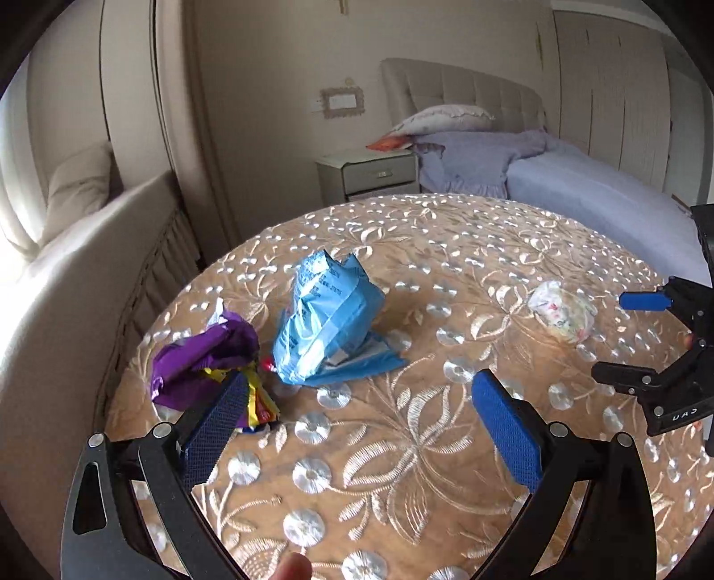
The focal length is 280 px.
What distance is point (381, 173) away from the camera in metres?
1.343

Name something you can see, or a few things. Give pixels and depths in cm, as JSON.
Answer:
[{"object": "made bed", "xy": [580, 188], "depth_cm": 70.9}]

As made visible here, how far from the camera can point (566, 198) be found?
730 mm

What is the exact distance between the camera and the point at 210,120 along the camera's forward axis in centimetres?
104.9

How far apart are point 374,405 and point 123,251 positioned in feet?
1.607

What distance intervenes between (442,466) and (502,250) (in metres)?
0.281

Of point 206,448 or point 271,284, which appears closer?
point 206,448

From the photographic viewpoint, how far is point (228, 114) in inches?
42.56

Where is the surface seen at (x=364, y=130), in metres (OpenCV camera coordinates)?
(0.039, -1.055, 1.487)

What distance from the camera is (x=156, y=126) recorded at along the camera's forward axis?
0.681m

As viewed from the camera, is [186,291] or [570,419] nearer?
[570,419]

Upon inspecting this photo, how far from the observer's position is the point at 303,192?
1553 mm

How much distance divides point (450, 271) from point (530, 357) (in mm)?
132

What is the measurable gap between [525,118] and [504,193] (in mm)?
1789

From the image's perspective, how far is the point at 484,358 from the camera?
0.645ft

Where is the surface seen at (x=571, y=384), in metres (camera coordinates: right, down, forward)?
(0.169, 0.067, 0.161)

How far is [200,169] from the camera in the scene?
745mm
